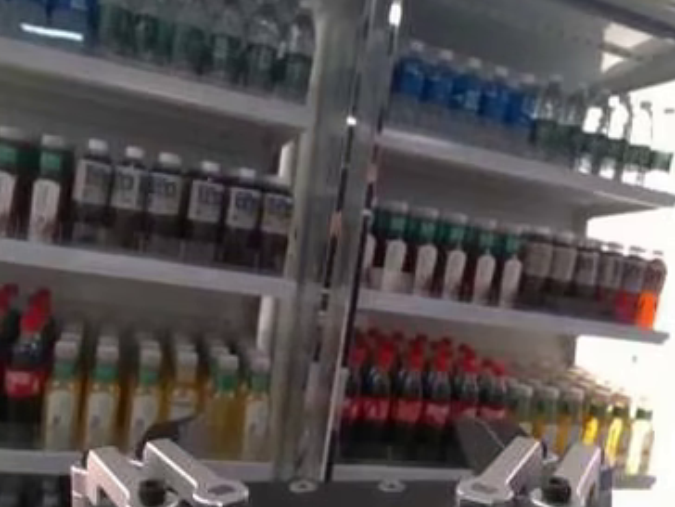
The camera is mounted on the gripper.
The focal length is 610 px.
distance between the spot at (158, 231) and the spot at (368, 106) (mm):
452
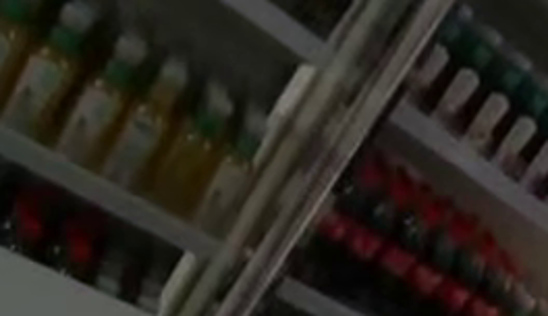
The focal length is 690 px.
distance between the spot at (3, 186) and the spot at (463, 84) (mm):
785
